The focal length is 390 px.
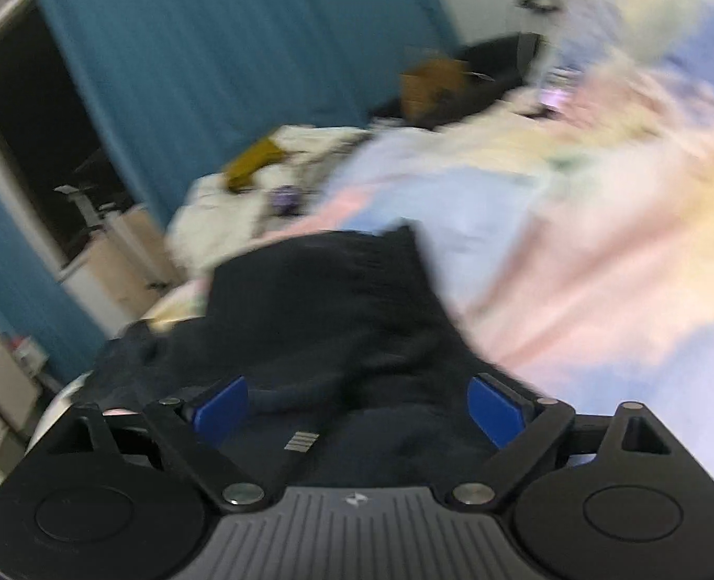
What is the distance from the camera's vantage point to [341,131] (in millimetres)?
1299

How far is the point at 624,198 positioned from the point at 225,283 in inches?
16.73

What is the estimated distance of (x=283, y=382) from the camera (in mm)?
365

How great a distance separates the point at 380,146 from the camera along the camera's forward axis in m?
0.74

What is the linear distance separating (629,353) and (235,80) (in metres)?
1.78

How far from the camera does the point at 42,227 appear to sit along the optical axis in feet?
5.24

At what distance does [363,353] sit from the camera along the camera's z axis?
35.1cm

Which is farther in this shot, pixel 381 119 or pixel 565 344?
pixel 381 119

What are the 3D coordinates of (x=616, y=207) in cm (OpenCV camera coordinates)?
(25.6, -8.1, 31.7)

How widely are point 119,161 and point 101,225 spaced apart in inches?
12.02

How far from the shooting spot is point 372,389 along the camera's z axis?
32.8 centimetres

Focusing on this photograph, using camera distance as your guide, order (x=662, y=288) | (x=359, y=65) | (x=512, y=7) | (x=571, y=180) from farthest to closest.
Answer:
(x=359, y=65), (x=512, y=7), (x=571, y=180), (x=662, y=288)

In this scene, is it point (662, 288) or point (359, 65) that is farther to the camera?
point (359, 65)

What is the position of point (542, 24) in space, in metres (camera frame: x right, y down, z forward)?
(0.703, -1.008, 1.104)

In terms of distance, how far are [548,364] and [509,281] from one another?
8.8 cm

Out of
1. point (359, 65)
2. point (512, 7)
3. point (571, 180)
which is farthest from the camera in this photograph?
point (359, 65)

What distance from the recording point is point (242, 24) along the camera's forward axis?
1.40m

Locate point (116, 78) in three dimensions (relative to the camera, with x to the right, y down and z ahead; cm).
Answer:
(-109.2, -95.4, 132.7)

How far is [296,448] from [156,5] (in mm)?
1909

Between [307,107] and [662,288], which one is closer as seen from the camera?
[662,288]

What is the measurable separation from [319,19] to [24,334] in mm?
2255

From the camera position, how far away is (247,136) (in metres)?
1.65

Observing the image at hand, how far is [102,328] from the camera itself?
1.82m
